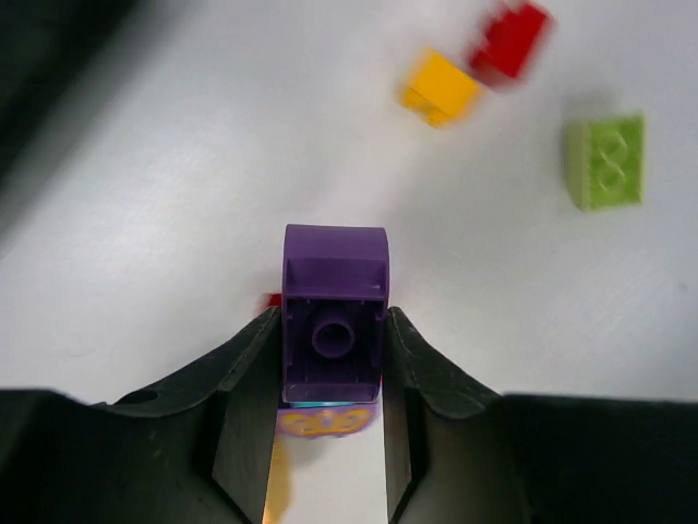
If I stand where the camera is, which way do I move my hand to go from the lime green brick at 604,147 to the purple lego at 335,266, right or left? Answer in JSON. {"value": "left"}
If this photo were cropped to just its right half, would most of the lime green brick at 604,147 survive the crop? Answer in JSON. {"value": "yes"}
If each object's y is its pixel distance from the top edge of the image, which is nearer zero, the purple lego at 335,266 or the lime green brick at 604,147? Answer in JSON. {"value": "the lime green brick"}
